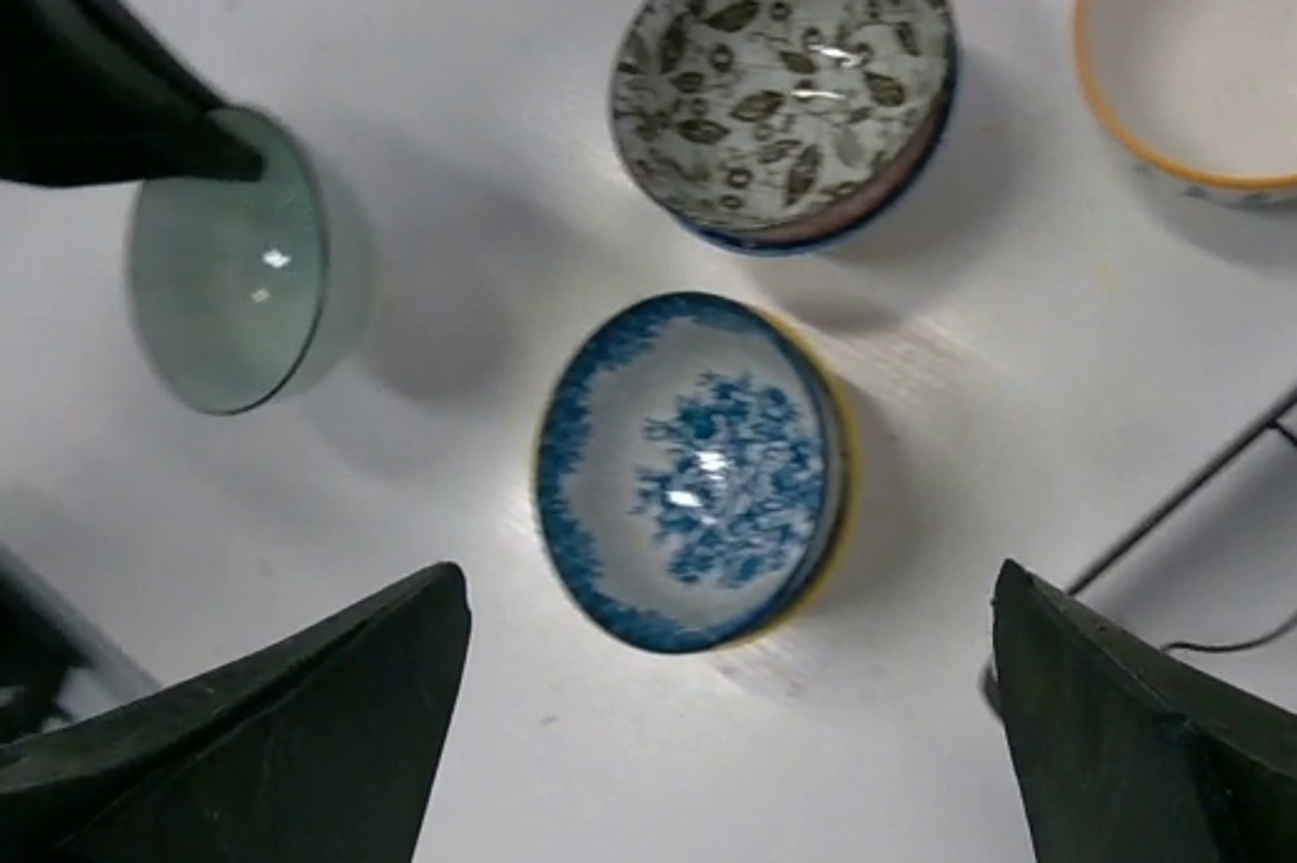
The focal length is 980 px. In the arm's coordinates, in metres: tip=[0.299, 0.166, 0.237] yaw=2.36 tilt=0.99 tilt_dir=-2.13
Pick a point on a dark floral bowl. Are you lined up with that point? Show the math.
Dark floral bowl: pixel (784, 78)
Going straight down, the gripper lands at: (949, 564)
Error right in the image ≈ -0.054 m
Error up in the image ≈ 0.181 m
Image right, in the arm's axes = (cos(yaw), sin(yaw)) = (cos(2.36), sin(2.36)) = (-0.710, 0.704)
Image up, in the arm's axes = (-sin(yaw), cos(yaw)) = (-0.704, -0.710)
Move = error right · image right + error up · image up = -0.054 · (-0.710, 0.704) + 0.181 · (-0.704, -0.710) = (-0.089, -0.167) m
Goal = tip + move = (0.299, 0.166) + (-0.089, -0.167) = (0.210, -0.001) m
Length of the move = √((-0.089)² + (-0.167)²) = 0.189 m
Lined up (within 0.02 m)? 0.189 ≥ 0.02, so no
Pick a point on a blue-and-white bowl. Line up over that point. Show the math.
Blue-and-white bowl: pixel (692, 470)
Going straight down, the gripper lands at: (949, 564)
Error right in the image ≈ -0.092 m
Error up in the image ≈ 0.036 m
Image right, in the arm's axes = (cos(yaw), sin(yaw)) = (cos(2.36), sin(2.36)) = (-0.710, 0.704)
Image up, in the arm's axes = (-sin(yaw), cos(yaw)) = (-0.704, -0.710)
Move = error right · image right + error up · image up = -0.092 · (-0.710, 0.704) + 0.036 · (-0.704, -0.710) = (0.040, -0.090) m
Goal = tip + move = (0.299, 0.166) + (0.040, -0.090) = (0.339, 0.076) m
Length of the move = √(0.040² + (-0.090)²) = 0.098 m
Already lined up (within 0.02 m)? 0.098 ≥ 0.02, so no
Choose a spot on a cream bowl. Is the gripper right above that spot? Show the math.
Cream bowl: pixel (1278, 28)
Going straight down, the gripper lands at: (949, 564)
Error right in the image ≈ 0.115 m
Error up in the image ≈ 0.183 m
Image right, in the arm's axes = (cos(yaw), sin(yaw)) = (cos(2.36), sin(2.36)) = (-0.710, 0.704)
Image up, in the arm's axes = (-sin(yaw), cos(yaw)) = (-0.704, -0.710)
Move = error right · image right + error up · image up = 0.115 · (-0.710, 0.704) + 0.183 · (-0.704, -0.710) = (-0.210, -0.049) m
Goal = tip + move = (0.299, 0.166) + (-0.210, -0.049) = (0.089, 0.117) m
Length of the move = √((-0.210)² + (-0.049)²) = 0.216 m
Lined up (within 0.02 m)? 0.216 ≥ 0.02, so no
